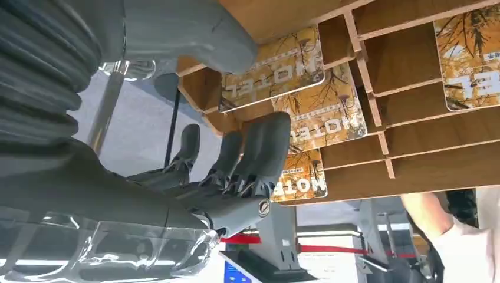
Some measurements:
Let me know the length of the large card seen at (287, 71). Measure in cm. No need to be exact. 5
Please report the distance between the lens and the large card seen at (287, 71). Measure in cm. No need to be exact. 11
